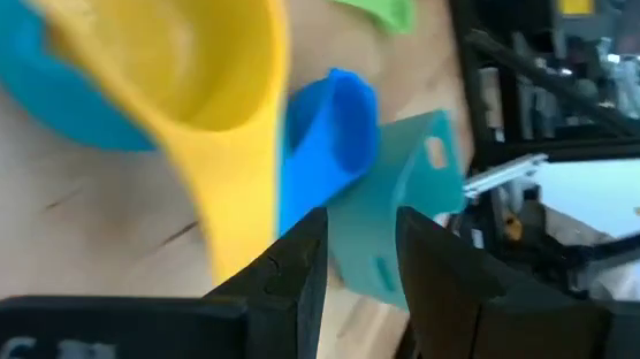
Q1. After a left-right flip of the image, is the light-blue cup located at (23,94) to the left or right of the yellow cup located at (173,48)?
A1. right

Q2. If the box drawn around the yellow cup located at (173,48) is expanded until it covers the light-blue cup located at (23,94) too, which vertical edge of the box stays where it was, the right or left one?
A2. right

